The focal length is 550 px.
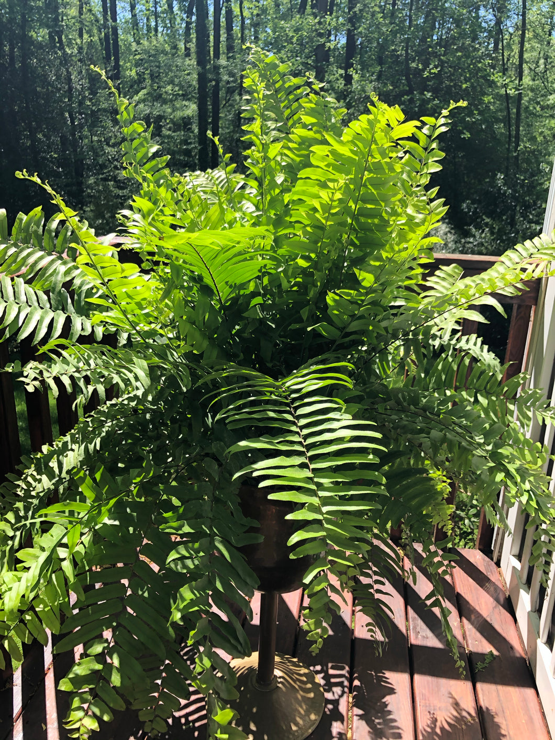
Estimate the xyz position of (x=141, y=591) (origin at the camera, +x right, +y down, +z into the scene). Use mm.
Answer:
(-137, 223, 556)

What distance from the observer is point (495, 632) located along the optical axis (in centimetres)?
147

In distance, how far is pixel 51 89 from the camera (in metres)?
5.46

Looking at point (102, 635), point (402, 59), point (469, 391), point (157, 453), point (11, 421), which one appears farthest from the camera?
point (402, 59)

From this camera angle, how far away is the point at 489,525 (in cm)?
178

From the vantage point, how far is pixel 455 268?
940mm

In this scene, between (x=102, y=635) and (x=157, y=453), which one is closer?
(x=102, y=635)

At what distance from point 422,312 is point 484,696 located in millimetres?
1008

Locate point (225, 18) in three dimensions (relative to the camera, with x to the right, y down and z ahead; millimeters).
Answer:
(-477, -3254, 5113)

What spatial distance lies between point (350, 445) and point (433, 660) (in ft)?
3.78

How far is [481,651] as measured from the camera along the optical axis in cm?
140

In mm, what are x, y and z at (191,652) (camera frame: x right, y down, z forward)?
(-210, 695, 1359)

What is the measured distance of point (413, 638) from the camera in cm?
142

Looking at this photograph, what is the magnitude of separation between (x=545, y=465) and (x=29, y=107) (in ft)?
19.2

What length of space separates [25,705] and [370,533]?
989 mm

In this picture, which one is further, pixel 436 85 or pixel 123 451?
pixel 436 85

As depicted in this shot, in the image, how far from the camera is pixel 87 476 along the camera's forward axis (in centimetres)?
65

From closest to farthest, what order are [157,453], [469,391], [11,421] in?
[157,453] → [469,391] → [11,421]

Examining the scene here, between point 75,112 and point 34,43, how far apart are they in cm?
69

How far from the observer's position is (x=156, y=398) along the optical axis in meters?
0.70

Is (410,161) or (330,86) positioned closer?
(410,161)

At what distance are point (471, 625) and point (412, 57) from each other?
5151mm

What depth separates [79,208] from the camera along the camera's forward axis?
18.6 ft
